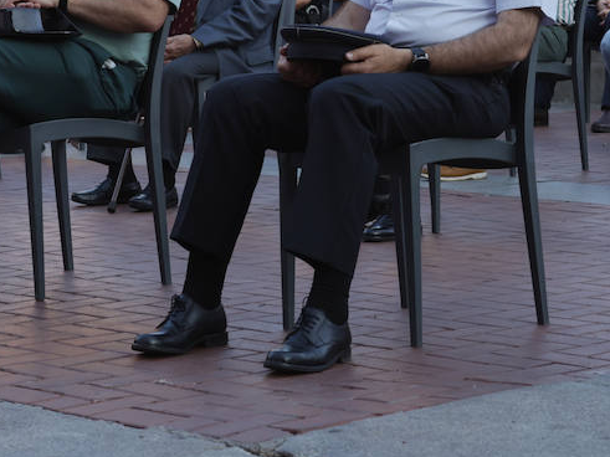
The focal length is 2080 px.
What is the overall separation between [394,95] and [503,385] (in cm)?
83

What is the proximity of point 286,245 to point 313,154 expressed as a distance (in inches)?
9.5

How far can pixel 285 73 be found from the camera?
5444 millimetres

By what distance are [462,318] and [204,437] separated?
1.67 m

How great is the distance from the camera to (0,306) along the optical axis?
644cm

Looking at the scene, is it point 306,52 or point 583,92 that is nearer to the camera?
point 306,52

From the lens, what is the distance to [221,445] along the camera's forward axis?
4.41 m

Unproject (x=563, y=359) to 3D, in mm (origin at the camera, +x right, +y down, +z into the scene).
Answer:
(660, 336, 5324)

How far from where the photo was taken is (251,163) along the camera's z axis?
18.0ft

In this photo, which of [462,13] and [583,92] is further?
[583,92]

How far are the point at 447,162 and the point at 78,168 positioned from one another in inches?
220

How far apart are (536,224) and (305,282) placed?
3.61 feet

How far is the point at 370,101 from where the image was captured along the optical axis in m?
5.23

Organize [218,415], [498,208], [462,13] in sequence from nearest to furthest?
[218,415]
[462,13]
[498,208]

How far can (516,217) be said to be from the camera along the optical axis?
27.3ft

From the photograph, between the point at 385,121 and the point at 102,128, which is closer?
the point at 385,121

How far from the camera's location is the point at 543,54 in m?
9.76

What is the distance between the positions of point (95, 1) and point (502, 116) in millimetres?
1554

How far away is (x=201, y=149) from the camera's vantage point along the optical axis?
5.47 meters

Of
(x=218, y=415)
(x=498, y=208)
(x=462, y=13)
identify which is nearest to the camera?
(x=218, y=415)

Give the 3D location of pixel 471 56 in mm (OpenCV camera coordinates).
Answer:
(443, -458, 5524)

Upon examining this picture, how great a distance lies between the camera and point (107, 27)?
6620mm

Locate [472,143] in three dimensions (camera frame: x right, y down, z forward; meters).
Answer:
(0.46, -0.23, 5.65)
